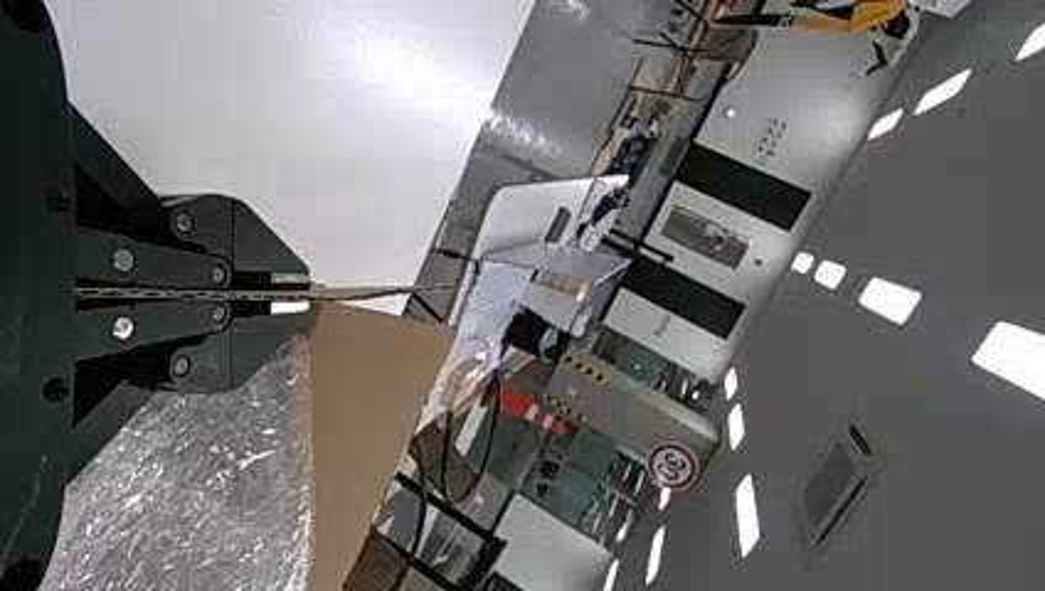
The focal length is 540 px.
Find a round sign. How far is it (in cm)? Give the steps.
Pixel: (674, 461)
Edges: (646, 466), (698, 466)
Size in the image = 698 − 646 = 52 px
True size ≈ 45.5 cm
Distance from the camera = focal length × true size ÷ size in the image = 540 × 45.5 ÷ 52 = 472.5 cm
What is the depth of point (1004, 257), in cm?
334.5
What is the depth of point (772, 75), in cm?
914.4
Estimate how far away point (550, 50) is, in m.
2.701
